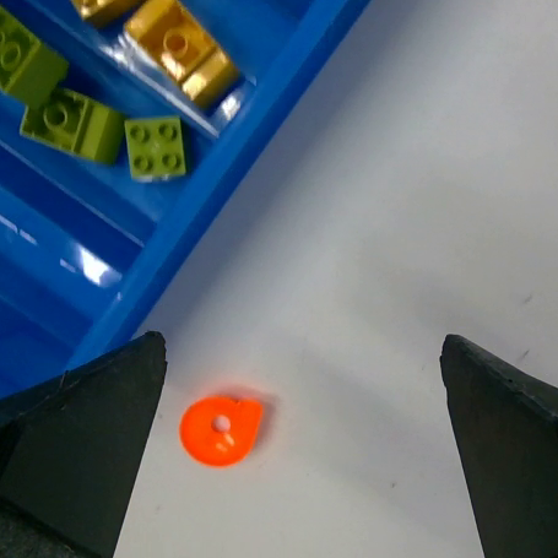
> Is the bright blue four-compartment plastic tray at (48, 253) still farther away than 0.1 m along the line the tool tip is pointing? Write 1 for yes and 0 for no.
1
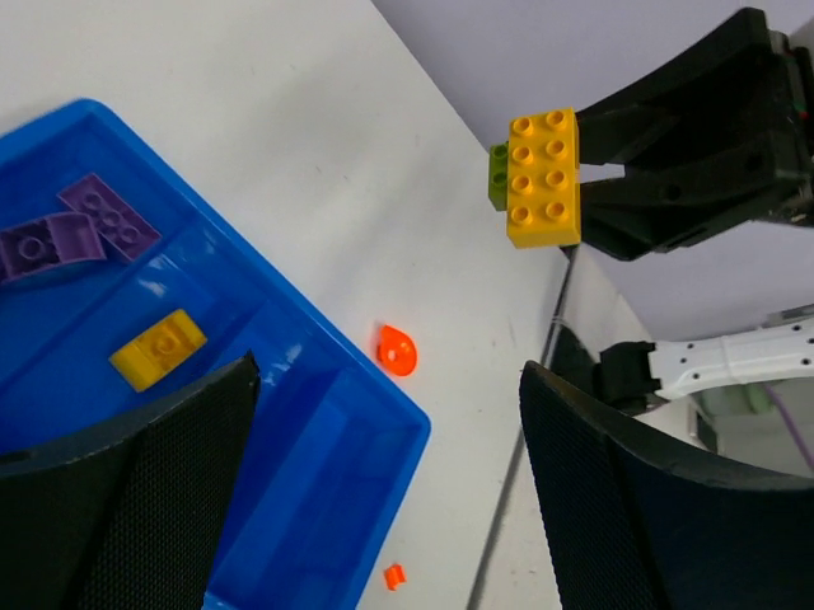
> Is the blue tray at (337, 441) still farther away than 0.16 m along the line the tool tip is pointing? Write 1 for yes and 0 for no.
0
